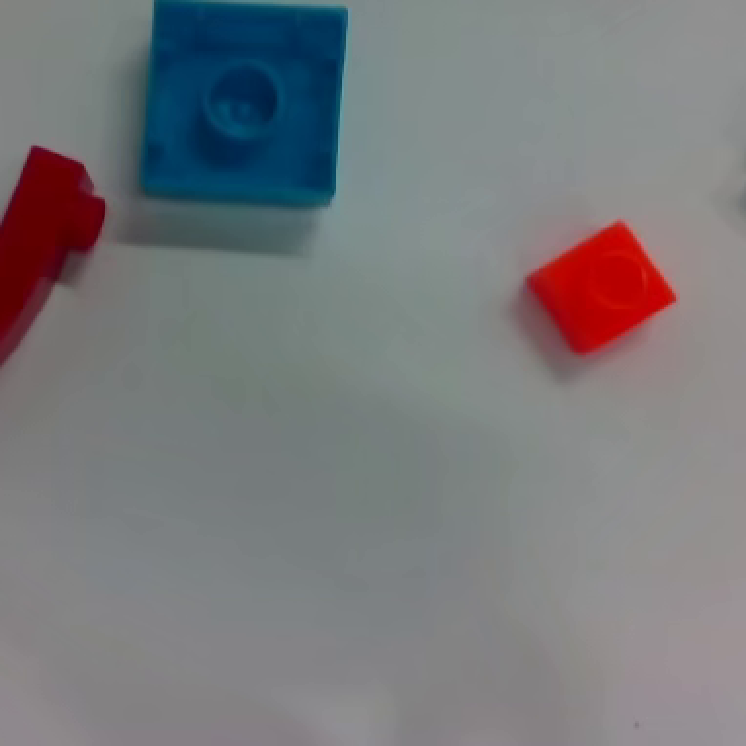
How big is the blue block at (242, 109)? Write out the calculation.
True span ~ 3.2 cm
Edge pixels: (236, 200), (250, 3)
Span in the image = sqrt((250 - 236)**2 + (200 - 3)**2) = 197 px
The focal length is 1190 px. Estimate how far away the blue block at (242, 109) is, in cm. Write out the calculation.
Distance from the camera = focal length * true span / span in the image = 1190 * 3.2 / 197 = 19.3 cm
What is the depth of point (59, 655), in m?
0.190
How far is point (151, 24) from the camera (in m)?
0.205
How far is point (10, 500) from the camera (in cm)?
19.4
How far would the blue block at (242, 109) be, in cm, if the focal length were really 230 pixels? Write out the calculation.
Distance from the camera = focal length * true span / span in the image = 230 * 3.2 / 197 = 3.7 cm
